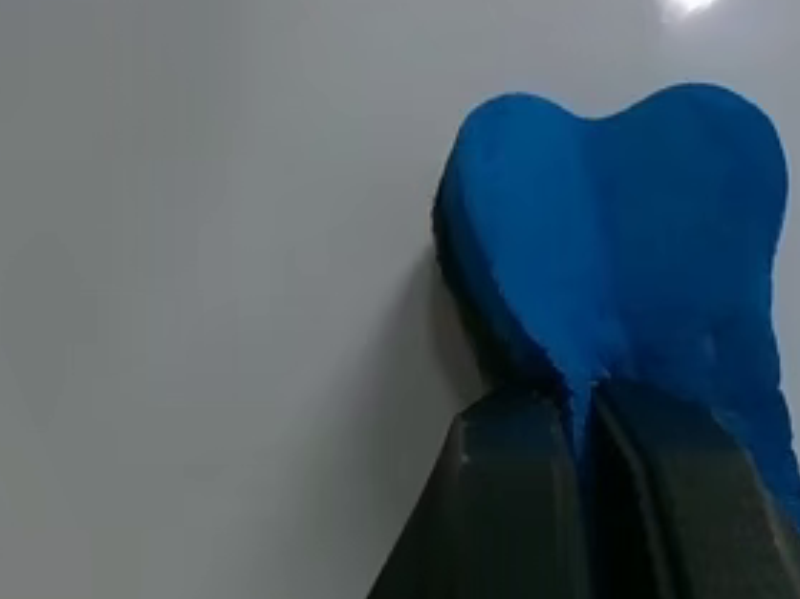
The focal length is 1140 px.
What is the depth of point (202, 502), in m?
0.12
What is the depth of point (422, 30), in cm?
13.7
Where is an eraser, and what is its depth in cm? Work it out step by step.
Position in the image: (615, 224)
Edges: (477, 332), (771, 309)
Apparent span = √((771 − 477)² + (332 − 309)²) = 295 px
True span ≈ 2.8 cm
Depth = focal length × true span / apparent span = 1140 × 2.8 / 295 = 10.8 cm
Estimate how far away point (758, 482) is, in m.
0.07
